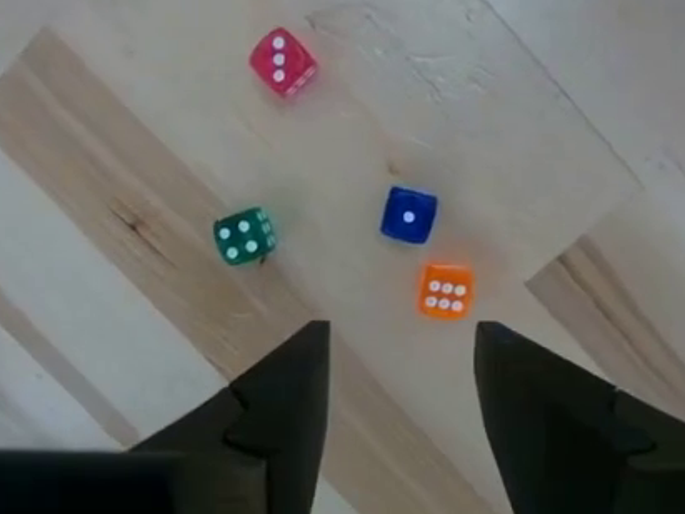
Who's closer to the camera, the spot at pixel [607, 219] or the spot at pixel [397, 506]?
spot at pixel [607, 219]

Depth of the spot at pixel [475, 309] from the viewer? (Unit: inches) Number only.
6.4

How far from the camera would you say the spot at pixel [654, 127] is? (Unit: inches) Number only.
5.9

